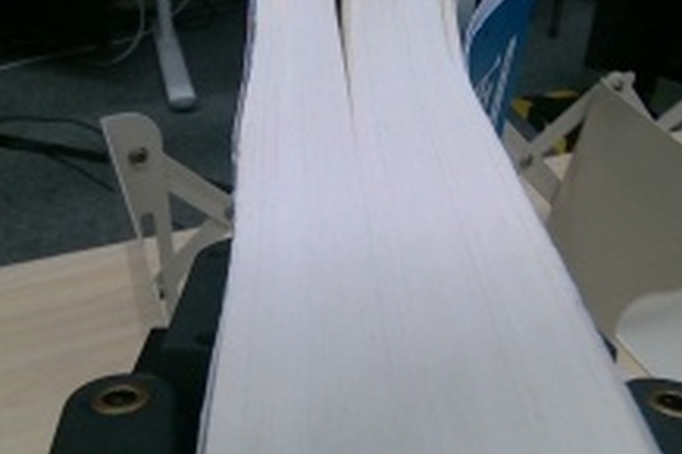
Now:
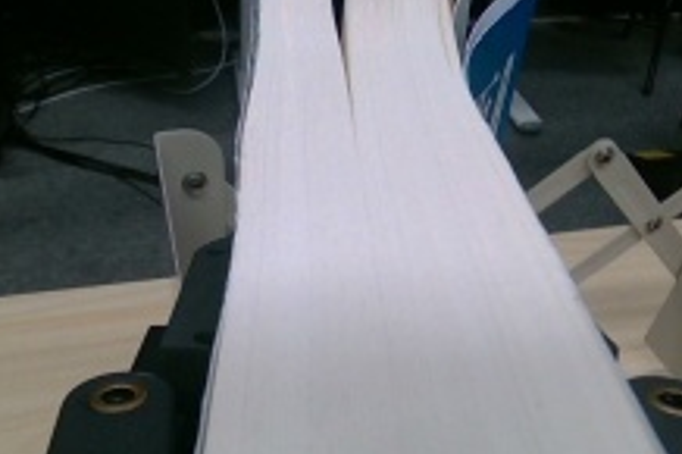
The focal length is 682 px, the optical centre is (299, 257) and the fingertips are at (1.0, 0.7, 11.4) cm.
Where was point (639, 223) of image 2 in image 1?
[514, 161]
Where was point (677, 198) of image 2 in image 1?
[543, 138]
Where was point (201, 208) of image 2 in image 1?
[145, 178]
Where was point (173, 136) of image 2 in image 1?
[118, 119]
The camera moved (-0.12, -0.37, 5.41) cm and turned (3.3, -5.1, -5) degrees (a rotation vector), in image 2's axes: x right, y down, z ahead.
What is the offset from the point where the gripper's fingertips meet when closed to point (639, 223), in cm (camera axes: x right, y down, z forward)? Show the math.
In image 1: (514, 161)
Lens distortion: small
Corrected for the turn = (514, 161) rotated by (-3.3, 5.1, 5) degrees = (587, 220)
Disparity in x = 587 - 639 = -52 px
Pixels from centre = 587 - 299 = 288 px
Depth = (focal length * move right - pixels from centre * move ahead) / disparity = (682 * (-0.12) - 288 * 5.41) / (-52) = (-81.84 - 1558.08) / (-52) = -1639.92 / (-52) = 31.5 cm
Right of the camera ~ 15.9 cm
Down from the camera ~ -1.6 cm
From the fingertips = (right, down, depth) - fingertips = (15.9, -1.6, 31.5) - (1.0, 0.7, 11.4) = (14.9, -2.3, 20.1) cm
Would closing now pinch that exact spot? no
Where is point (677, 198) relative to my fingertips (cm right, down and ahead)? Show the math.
In image 1: (543, 138)
Lens distortion: small
Corrected for the turn = (543, 138) rotated by (-3.3, 5.1, 5) degrees = (620, 199)
Disparity in x = 620 - 677 = -57 px
Pixels from centre = 620 - 299 = 321 px
Depth = (focal length * move right - pixels from centre * move ahead) / disparity = (682 * (-0.12) - 321 * 5.41) / (-57) = (-81.84 - 1736.61) / (-57) = -1818.45 / (-57) = 31.9 cm
Right of the camera = (x - centre x) * depth / focal length = (677 - 299) * 31.9 / 682 = 17.7 cm
Down from the camera = (y - centre y) * depth / focal length = (198 - 257) * 31.9 / 682 = -2.8 cm
From the fingertips = (right, down, depth) - fingertips = (17.7, -2.8, 31.9) - (1.0, 0.7, 11.4) = (16.7, -3.5, 20.5) cm
Would closing now pinch that exact spot? no
